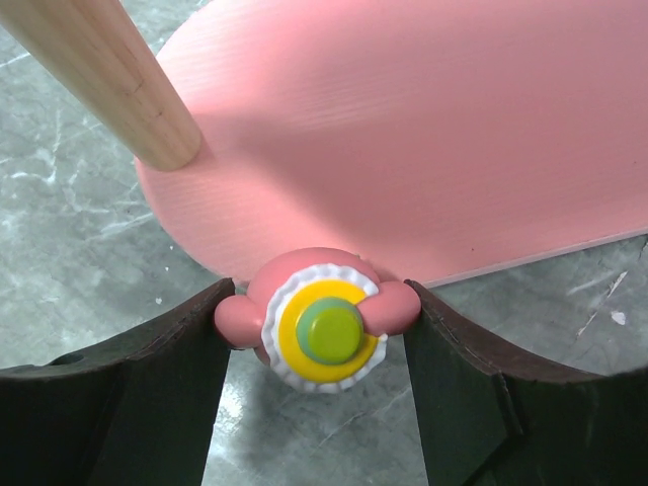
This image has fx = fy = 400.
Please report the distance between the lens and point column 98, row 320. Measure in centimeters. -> approx. 18.5 cm
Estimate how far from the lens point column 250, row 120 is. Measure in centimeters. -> approx. 18.1 cm
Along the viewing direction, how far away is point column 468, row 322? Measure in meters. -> approx. 0.101 m
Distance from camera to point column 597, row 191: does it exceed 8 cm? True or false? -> true
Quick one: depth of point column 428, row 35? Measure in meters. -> approx. 0.193 m
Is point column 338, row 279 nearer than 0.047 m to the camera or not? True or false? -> false
